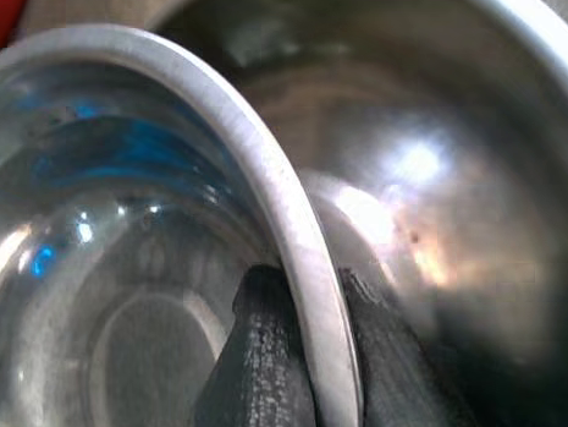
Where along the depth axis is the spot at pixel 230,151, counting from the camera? approximately 7.6 cm
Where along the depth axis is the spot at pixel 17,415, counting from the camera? approximately 14.3 cm
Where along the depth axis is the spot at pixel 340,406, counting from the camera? approximately 6.1 cm
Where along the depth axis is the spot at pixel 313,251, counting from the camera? approximately 6.7 cm
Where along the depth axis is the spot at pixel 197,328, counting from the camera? approximately 12.7 cm
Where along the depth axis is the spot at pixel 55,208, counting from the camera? approximately 14.3 cm
